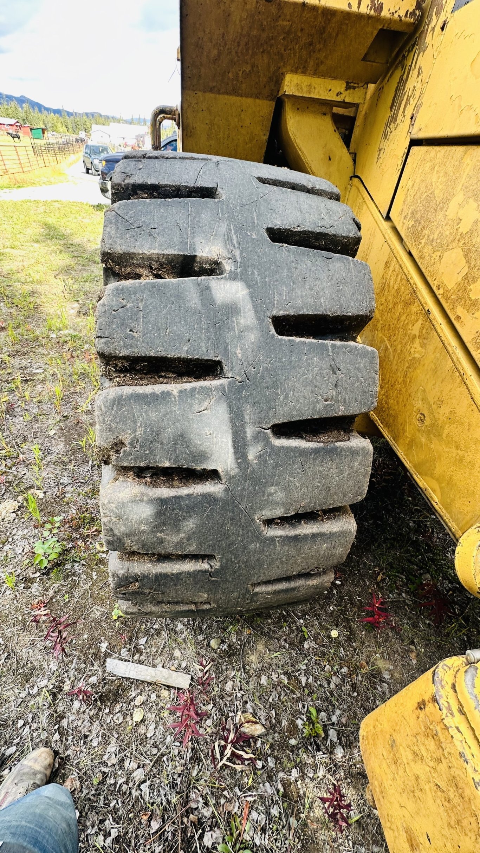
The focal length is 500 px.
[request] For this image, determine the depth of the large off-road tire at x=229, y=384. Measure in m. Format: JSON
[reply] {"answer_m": 1.63}
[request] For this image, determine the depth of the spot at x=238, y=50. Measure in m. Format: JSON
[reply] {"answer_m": 2.07}
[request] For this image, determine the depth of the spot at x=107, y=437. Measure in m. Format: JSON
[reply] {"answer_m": 1.62}
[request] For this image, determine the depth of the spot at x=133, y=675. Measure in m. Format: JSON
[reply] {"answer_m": 2.26}
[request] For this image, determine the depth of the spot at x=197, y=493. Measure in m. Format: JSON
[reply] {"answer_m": 1.65}
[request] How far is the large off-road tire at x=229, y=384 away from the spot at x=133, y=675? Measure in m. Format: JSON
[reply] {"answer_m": 1.49}
